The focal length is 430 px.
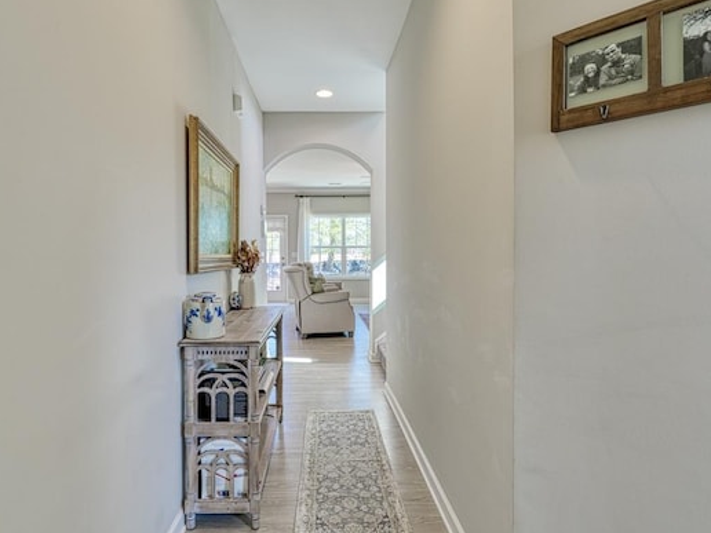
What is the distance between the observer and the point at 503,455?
1374 millimetres

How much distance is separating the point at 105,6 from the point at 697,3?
1.43 m

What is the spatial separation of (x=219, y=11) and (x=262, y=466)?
105 inches

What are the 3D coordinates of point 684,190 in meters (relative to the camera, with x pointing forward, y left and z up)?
(0.90, -0.65, 0.15)

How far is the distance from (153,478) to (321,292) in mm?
4847

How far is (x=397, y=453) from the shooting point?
105 inches

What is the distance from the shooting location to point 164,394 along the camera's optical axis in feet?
5.54

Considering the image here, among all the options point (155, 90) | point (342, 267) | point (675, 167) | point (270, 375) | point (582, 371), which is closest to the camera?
point (675, 167)

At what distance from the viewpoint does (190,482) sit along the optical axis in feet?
6.20

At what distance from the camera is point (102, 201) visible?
117cm

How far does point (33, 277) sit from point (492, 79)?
1.44 m

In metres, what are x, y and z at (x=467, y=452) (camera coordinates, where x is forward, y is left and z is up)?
(1.72, -0.43, -0.73)

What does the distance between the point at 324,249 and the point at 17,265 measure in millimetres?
9670

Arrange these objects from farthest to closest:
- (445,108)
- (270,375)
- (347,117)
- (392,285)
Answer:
(347,117)
(392,285)
(270,375)
(445,108)

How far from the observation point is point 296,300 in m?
6.35

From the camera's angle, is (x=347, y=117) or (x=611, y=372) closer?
(x=611, y=372)

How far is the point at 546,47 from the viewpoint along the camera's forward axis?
1160 mm

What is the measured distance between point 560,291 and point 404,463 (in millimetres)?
1800

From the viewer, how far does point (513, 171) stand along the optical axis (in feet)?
4.22

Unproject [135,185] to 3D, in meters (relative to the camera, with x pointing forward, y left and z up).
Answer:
(1.40, 0.75, 0.28)

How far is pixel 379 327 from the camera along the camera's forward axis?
4970 mm

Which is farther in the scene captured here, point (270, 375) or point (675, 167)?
point (270, 375)

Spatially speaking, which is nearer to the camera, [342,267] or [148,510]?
[148,510]
